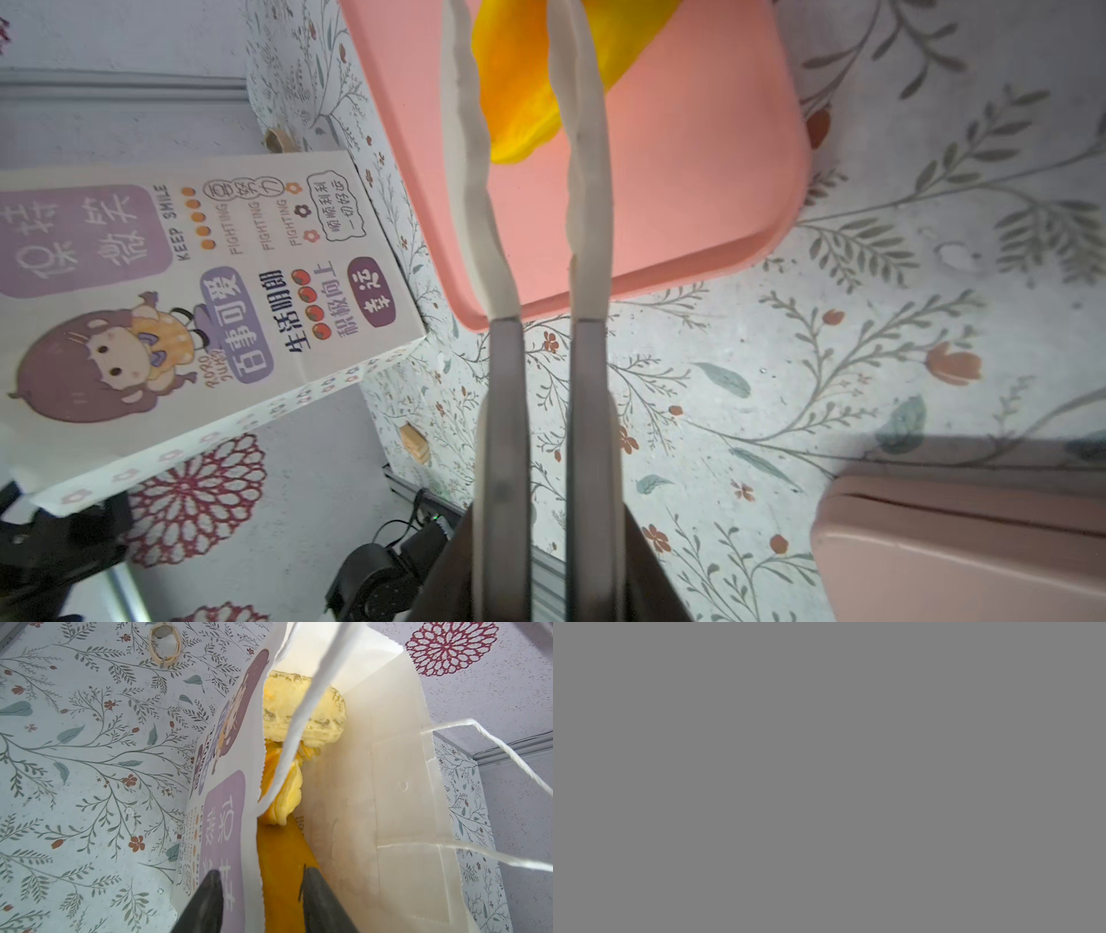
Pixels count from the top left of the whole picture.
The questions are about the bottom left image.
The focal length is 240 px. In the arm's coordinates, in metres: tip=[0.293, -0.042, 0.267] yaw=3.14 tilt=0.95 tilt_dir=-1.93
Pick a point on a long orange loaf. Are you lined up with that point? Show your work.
Long orange loaf: pixel (281, 866)
Where the gripper would land, going straight down: (262, 883)
Offset right in the picture ≈ 0.055 m
Offset up in the picture ≈ 0.001 m
Picture right, in the arm's axes = (cos(yaw), sin(yaw)) = (cos(3.14), sin(3.14)) = (-1.000, 0.002)
Picture up, in the arm's axes = (-sin(yaw), cos(yaw)) = (-0.002, -1.000)
Move = offset right * picture right + offset up * picture up = 0.055 * (-1.000, 0.002) + 0.001 * (-0.002, -1.000) = (-0.055, -0.001) m
New position = tip + move = (0.293, -0.042) + (-0.055, -0.001) = (0.238, -0.043) m
Length of the move = sqrt((-0.055)^2 + (-0.001)^2) = 0.055 m
Lined up (within 0.02 m)? 0.055 >= 0.02, so no
